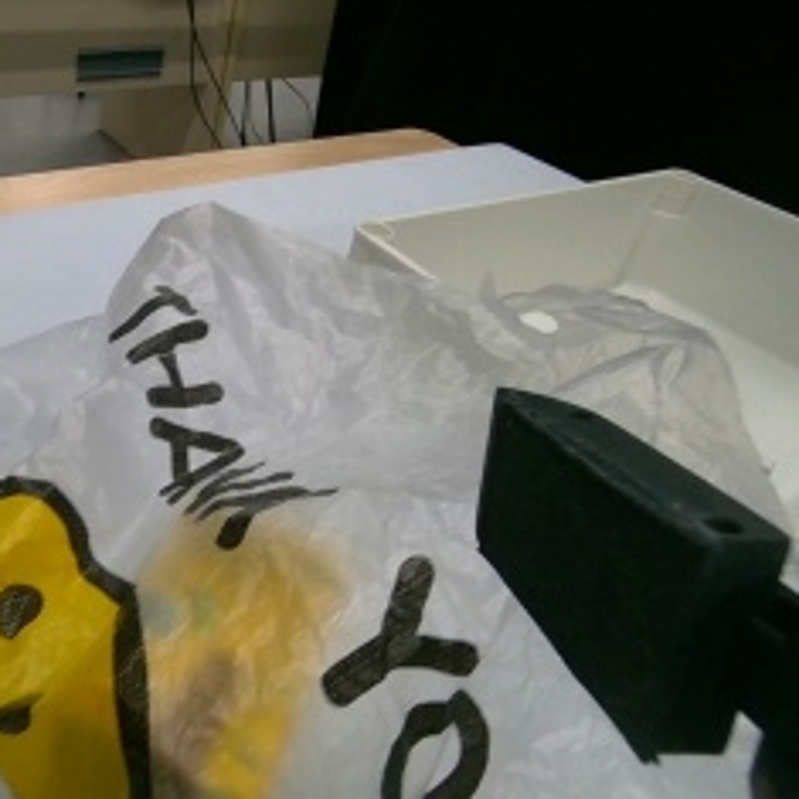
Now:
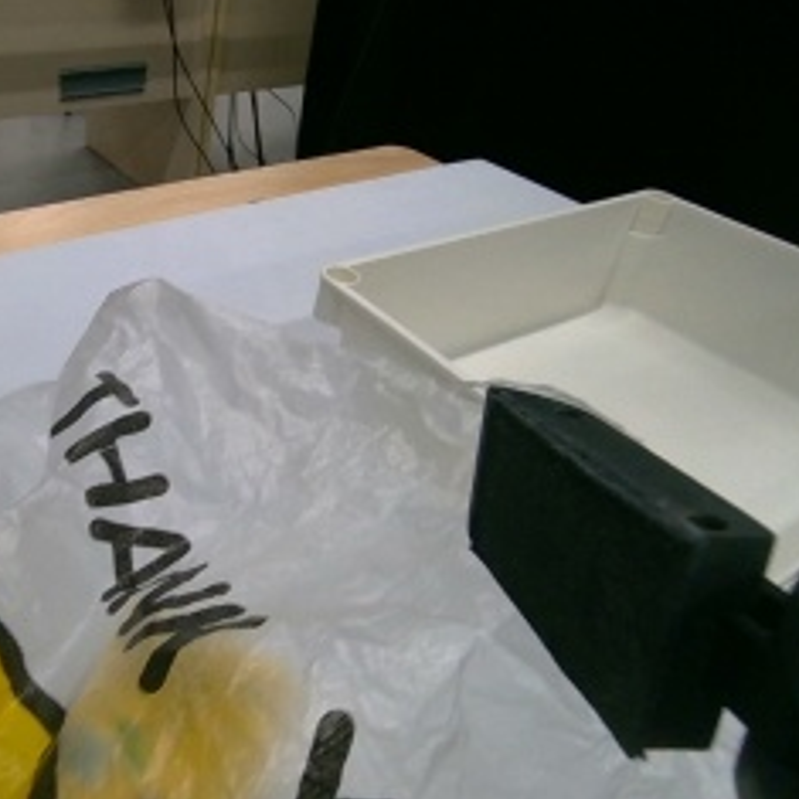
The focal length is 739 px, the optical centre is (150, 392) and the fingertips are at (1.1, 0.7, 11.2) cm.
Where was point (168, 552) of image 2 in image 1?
[223, 455]
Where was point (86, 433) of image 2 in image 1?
[146, 337]
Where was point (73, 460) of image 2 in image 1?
[134, 361]
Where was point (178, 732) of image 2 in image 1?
[259, 581]
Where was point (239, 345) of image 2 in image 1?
[292, 266]
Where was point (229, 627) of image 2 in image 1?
[302, 496]
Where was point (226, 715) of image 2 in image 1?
[306, 564]
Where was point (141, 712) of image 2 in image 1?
[219, 566]
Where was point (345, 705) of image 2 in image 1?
[424, 552]
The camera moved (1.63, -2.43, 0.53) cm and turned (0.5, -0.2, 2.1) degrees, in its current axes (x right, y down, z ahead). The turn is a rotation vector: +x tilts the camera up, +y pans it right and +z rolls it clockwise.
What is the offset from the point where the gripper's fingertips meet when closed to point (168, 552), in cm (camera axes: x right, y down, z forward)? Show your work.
Match in image 1: (223, 455)
Lens distortion: small
Corrected for the turn = (223, 455) rotated by (-0.5, 0.2, -2.1) degrees = (228, 459)
Parallax in y = 459 - 552 = -93 px
Pixels from centre = 459 - 392 = 67 px
Depth = (focal length · move down - pixels from centre · move ahead) / parallax = (739 · (-2.43) - 67 · 0.53) / (-93) = (-1795.77 - 35.51) / (-93) = -1831.28 / (-93) = 19.7 cm
Right of the camera = (x - centre x) · depth / focal length = (168 - 150) · 19.7 / 739 = 0.5 cm
Down from the camera = (y - centre y) · depth / focal length = (552 - 392) · 19.7 / 739 = 4.3 cm
Offset = (right, down, depth) - fingertips = (0.5, 4.3, 19.7) - (1.1, 0.7, 11.2) = (-0.6, 3.6, 8.5) cm
Would the fingertips close on that exact spot? no
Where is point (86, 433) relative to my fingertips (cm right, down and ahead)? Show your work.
Match in image 1: (146, 337)
Lens distortion: small
Corrected for the turn = (146, 337) rotated by (-0.5, 0.2, -2.1) degrees = (147, 344)
Parallax in y = 344 - 433 = -89 px
Pixels from centre = 344 - 392 = -48 px
Depth = (focal length · move down - pixels from centre · move ahead) / parallax = (739 · (-2.43) - (-48) · 0.53) / (-89) = (-1795.77 - (-25.44)) / (-89) = -1770.33 / (-89) = 19.9 cm
Right of the camera = (x - centre x) · depth / focal length = (86 - 150) · 19.9 / 739 = -1.7 cm
Down from the camera = (y - centre y) · depth / focal length = (433 - 392) · 19.9 / 739 = 1.1 cm
Offset = (right, down, depth) - fingertips = (-1.7, 1.1, 19.9) - (1.1, 0.7, 11.2) = (-2.8, 0.4, 8.7) cm
Would the fingertips close on that exact spot? no
